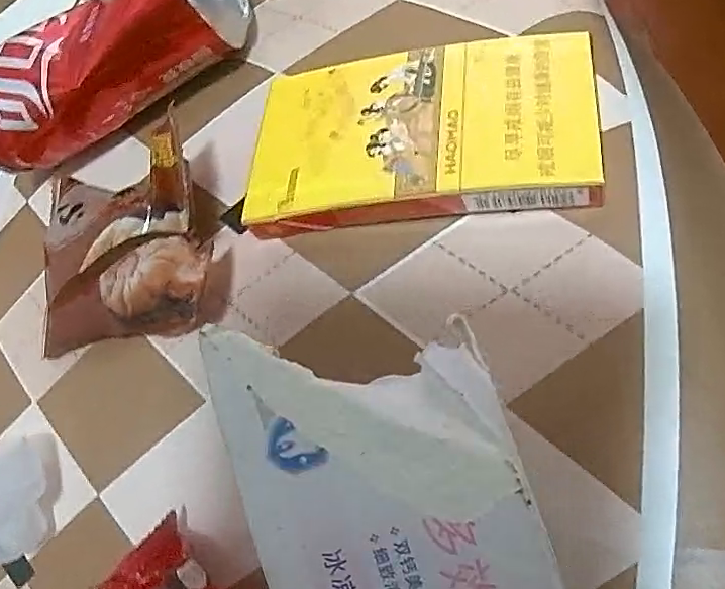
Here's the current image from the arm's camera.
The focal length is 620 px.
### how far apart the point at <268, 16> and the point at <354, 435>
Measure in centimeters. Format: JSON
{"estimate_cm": 19.3}

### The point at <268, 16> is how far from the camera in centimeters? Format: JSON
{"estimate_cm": 23.0}

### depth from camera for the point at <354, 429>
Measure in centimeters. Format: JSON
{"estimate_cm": 9.7}

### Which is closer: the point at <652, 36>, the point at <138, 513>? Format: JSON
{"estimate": "point at <138, 513>"}

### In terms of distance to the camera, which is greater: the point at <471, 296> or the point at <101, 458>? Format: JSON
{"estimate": "point at <101, 458>"}

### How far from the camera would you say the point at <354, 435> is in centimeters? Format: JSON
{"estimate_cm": 9.7}

